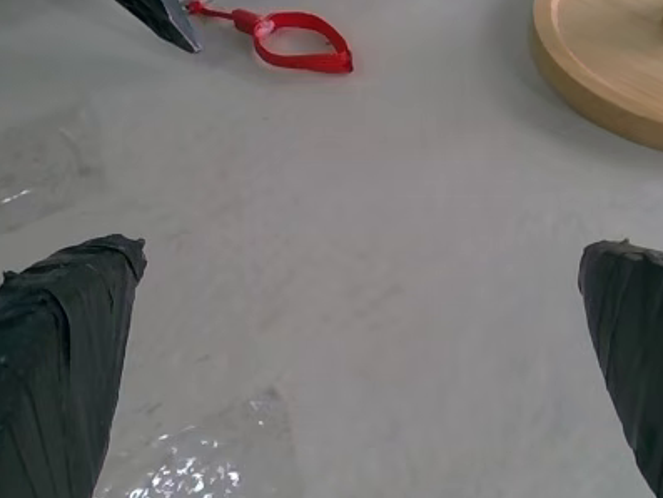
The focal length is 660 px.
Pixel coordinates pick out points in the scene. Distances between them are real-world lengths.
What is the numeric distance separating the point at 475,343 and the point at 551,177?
0.250 ft

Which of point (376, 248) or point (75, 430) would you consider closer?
point (75, 430)

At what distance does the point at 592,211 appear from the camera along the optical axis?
9.52 inches

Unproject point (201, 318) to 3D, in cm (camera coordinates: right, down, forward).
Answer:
(-4.5, 2.4, 22.7)

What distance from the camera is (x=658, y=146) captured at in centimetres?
25.3

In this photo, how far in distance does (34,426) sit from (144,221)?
19.4 centimetres

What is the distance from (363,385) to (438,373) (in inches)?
0.94

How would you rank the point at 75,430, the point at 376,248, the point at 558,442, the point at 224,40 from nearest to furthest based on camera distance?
1. the point at 75,430
2. the point at 558,442
3. the point at 376,248
4. the point at 224,40

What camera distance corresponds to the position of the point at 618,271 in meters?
0.094

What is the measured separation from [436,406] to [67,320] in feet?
0.496

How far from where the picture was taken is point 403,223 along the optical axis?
244mm

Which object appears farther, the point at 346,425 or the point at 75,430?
the point at 346,425

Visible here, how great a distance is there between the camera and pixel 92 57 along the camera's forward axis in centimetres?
30.1

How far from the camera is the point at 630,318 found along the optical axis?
0.296ft

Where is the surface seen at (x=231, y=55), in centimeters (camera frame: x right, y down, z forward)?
(-4.6, -8.9, 29.7)

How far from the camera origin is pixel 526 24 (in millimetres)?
299

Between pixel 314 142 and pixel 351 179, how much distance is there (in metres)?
0.025

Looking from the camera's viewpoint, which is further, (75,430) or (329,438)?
(329,438)

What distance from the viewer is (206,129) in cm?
27.4

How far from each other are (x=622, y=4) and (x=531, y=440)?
0.196 meters

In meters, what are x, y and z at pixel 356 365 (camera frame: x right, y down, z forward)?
(0.008, 0.037, 0.215)

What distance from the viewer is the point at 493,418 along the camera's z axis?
0.202m

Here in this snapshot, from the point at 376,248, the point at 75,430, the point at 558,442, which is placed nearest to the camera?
the point at 75,430
